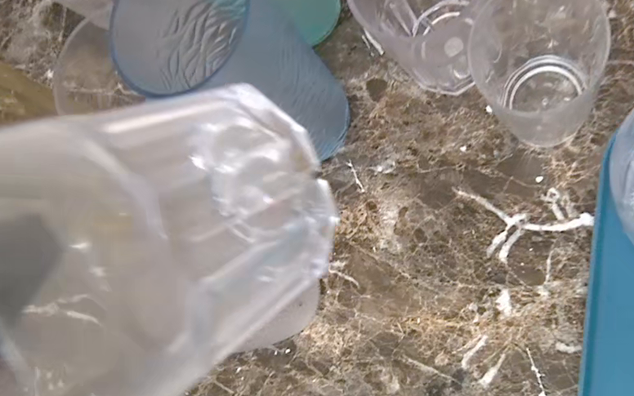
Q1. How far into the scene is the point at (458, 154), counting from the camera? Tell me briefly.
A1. 36.3 centimeters from the camera.

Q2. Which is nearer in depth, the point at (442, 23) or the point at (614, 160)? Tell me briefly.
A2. It's the point at (614, 160).

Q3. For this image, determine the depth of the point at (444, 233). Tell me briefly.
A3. I'd estimate 35.5 centimeters.

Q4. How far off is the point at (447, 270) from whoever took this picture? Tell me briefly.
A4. Maybe 34.9 centimeters.

